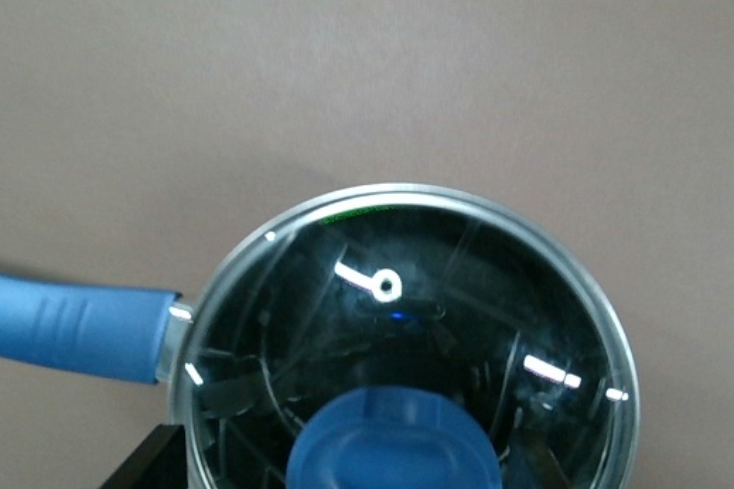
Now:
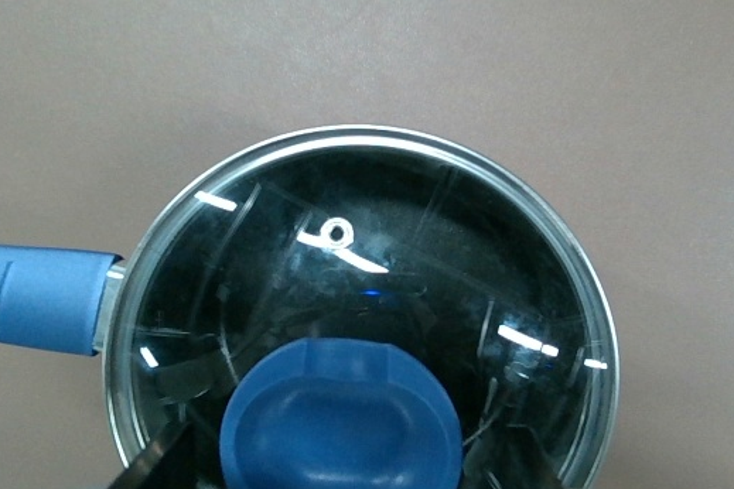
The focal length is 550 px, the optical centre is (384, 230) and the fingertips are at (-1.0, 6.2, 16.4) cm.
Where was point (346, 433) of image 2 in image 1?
[396, 472]
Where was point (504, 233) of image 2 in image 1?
[530, 273]
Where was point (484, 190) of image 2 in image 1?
[516, 242]
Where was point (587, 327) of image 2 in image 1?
[607, 358]
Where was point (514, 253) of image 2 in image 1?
[538, 290]
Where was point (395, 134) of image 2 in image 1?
[440, 195]
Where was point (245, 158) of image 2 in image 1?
[304, 214]
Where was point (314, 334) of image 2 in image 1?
[362, 373]
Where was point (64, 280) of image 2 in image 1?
[132, 316]
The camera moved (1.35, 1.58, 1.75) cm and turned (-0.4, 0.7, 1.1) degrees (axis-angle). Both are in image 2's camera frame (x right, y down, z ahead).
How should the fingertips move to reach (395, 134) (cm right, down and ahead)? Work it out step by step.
Same point in image 1: (440, 195)
Lens distortion: small
With the camera's turn undone = (440, 195) rotated by (0.4, -0.7, -1.1) degrees = (433, 190)
Shift in y = 190 - 134 = 56 px
Pixels from centre = 190 - 230 = -40 px
Depth = (focal length × move down - pixels from centre × move ahead) / shift = (550 × 1.58 - (-40) × 1.75) / 56 = (869 - (-70)) / 56 = 939 / 56 = 16.8 cm
Right of the camera = (x - centre x) × depth / focal length = (395 - 384) × 16.8 / 550 = 0.3 cm
Down from the camera = (y - centre y) × depth / focal length = (134 - 230) × 16.8 / 550 = -2.9 cm
Offset = (right, down, depth) - fingertips = (0.3, -2.9, 16.8) - (-1.0, 6.2, 16.4) = (1.3, -9.1, 0.4) cm
Is that point where the fingertips would close? no
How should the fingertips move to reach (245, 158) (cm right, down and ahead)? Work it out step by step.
Same point in image 1: (304, 214)
Lens distortion: small
With the camera's turn undone = (304, 214) rotated by (0.4, -0.7, -1.1) degrees = (297, 212)
Shift in y = 212 - 158 = 54 px
Pixels from centre = 212 - 230 = -18 px
Depth = (focal length × move down - pixels from centre × move ahead) / shift = (550 × 1.58 - (-18) × 1.75) / 54 = (869 - (-31.5)) / 54 = 900.5 / 54 = 16.7 cm
Right of the camera = (x - centre x) × depth / focal length = (245 - 384) × 16.7 / 550 = -4.2 cm
Down from the camera = (y - centre y) × depth / focal length = (158 - 230) × 16.7 / 550 = -2.2 cm
Offset = (right, down, depth) - fingertips = (-4.2, -2.2, 16.7) - (-1.0, 6.2, 16.4) = (-3.2, -8.4, 0.3) cm
Is that point where the fingertips would close? no
